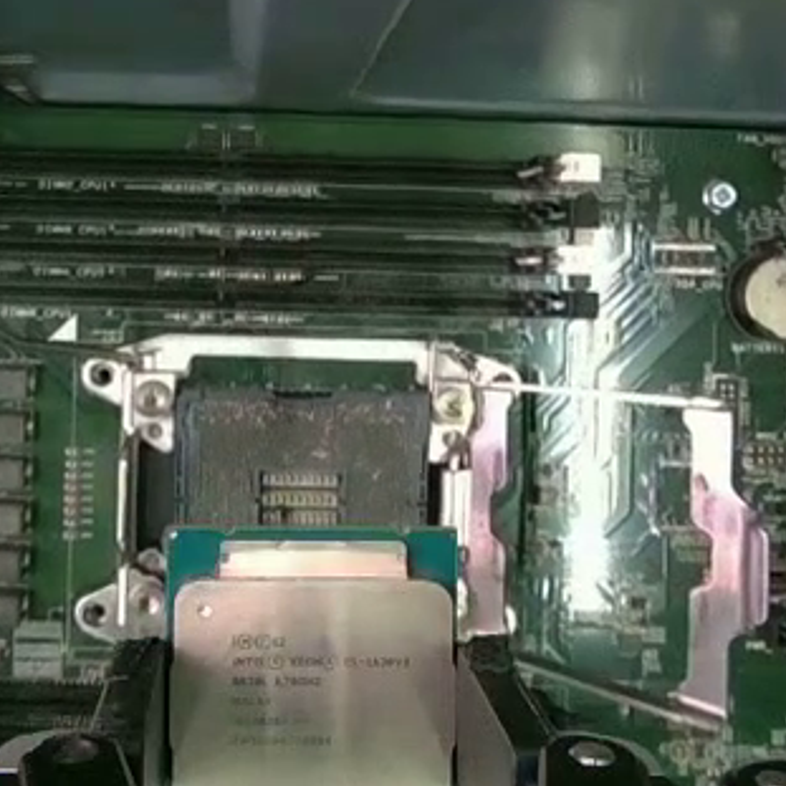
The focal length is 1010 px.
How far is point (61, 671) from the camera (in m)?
0.233
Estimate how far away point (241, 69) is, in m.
0.202
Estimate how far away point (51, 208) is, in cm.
23.5
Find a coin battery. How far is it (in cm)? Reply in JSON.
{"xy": [779, 291], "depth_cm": 23.4}
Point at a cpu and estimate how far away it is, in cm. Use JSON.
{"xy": [312, 696], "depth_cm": 15.1}
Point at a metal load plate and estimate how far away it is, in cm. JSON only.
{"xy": [721, 524], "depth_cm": 18.4}
